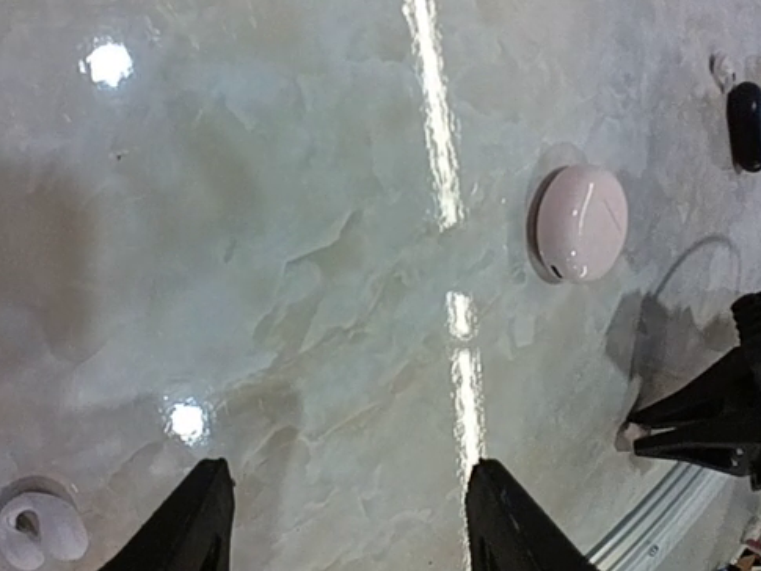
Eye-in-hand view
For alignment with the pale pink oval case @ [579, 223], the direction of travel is right.
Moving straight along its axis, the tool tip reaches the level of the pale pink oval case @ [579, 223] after 110mm.
